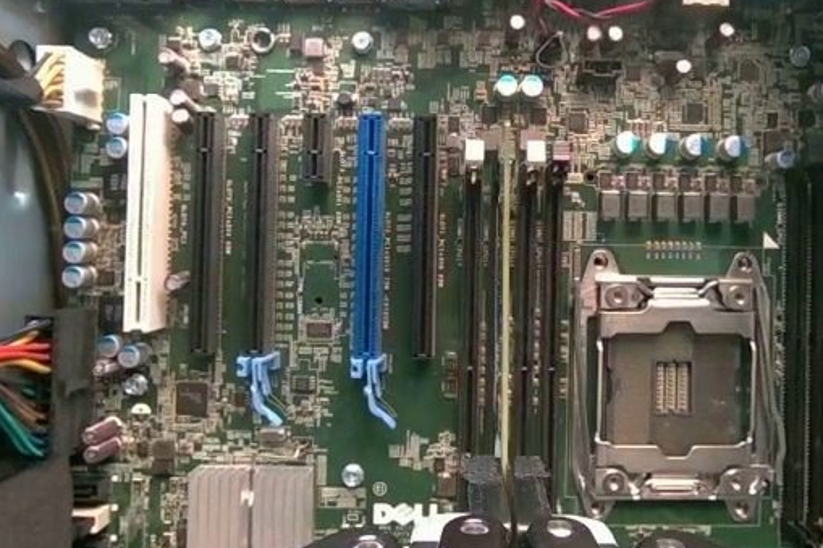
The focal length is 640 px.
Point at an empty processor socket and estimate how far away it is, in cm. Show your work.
Position in the image: (678, 387)
Edge pixels: (671, 272), (671, 498)
Apparent size = 498 - 272 = 226 px
True size ≈ 8.6 cm
Distance = focal length * true size / apparent size = 640 * 8.6 / 226 = 24.4 cm
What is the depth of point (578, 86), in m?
0.249
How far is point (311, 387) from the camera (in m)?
0.242
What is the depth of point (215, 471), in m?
0.236
